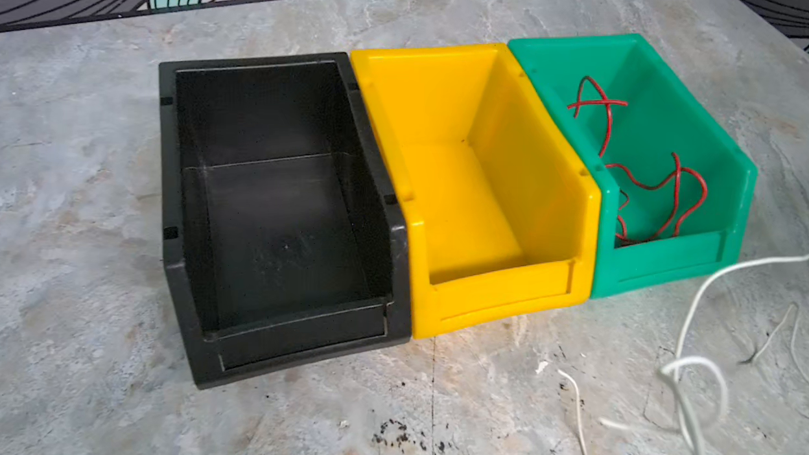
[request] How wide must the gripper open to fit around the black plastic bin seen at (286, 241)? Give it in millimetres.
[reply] 118 millimetres
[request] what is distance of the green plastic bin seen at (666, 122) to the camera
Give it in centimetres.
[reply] 32.9 centimetres
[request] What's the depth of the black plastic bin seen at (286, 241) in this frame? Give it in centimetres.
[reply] 30.6 centimetres
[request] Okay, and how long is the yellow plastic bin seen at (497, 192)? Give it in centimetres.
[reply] 18.1 centimetres
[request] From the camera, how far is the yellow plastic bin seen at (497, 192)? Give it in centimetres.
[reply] 34.5 centimetres
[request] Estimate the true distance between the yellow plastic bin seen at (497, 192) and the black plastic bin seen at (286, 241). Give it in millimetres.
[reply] 168 millimetres
